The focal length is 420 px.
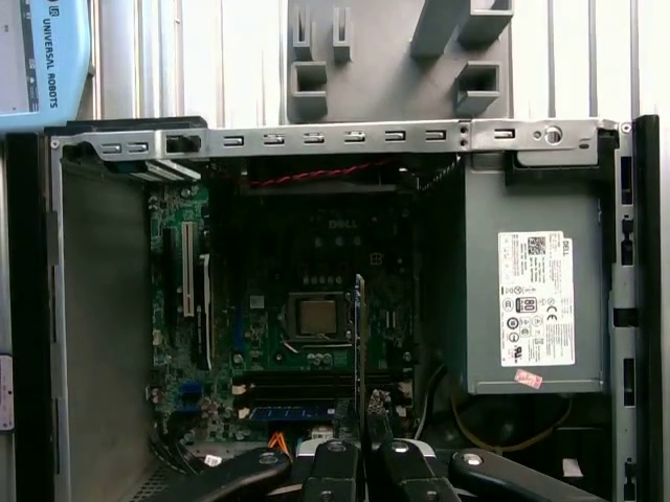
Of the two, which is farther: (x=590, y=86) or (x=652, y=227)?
(x=590, y=86)

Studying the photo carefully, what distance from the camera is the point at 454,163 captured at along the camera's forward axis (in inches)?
10.18

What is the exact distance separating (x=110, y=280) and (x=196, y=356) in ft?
0.344

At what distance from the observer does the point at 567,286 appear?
237 mm

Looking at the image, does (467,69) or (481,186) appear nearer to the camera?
(481,186)

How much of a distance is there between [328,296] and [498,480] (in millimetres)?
281

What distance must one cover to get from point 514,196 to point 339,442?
179 mm

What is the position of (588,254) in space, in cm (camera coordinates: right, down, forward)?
(14.7, -0.1, 23.6)

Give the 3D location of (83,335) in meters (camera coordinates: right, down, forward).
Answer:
(-0.179, 0.056, 0.293)

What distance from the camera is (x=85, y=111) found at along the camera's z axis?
1.284 feet

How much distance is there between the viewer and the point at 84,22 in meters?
0.367

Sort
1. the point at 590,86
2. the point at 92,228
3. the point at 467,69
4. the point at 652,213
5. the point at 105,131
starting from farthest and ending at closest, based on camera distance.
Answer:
the point at 590,86
the point at 467,69
the point at 92,228
the point at 105,131
the point at 652,213

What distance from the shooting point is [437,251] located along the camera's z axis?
322 millimetres

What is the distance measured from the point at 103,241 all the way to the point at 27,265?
9.3 cm

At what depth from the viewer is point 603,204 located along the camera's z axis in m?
0.233

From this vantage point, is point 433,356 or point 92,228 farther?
point 433,356

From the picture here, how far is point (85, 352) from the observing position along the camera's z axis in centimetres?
29.4

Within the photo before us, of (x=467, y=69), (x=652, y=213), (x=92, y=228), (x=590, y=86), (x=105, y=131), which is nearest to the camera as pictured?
(x=652, y=213)

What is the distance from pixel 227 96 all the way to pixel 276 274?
178 millimetres

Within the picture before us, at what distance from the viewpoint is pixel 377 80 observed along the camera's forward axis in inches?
15.37

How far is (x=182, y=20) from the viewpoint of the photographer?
1.304ft

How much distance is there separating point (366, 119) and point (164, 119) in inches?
7.69

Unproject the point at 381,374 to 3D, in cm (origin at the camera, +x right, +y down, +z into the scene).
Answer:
(4.4, 10.8, 38.0)
